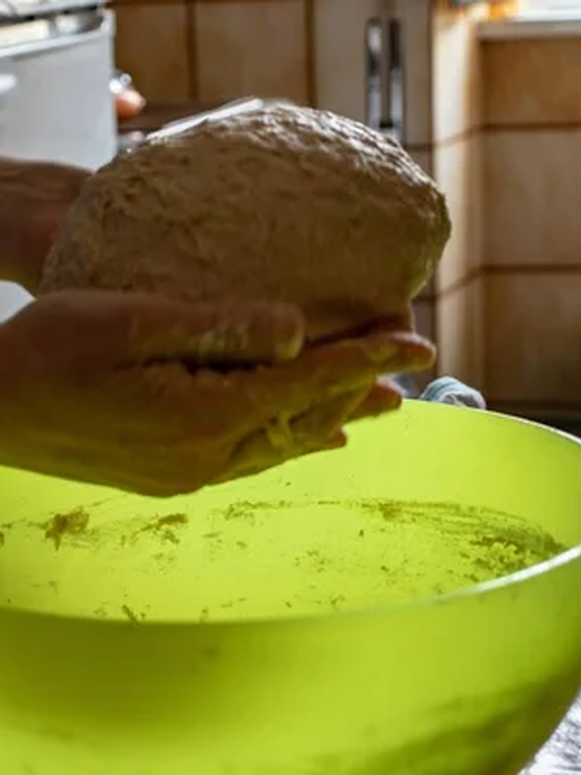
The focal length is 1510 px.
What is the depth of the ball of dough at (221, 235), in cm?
60.0
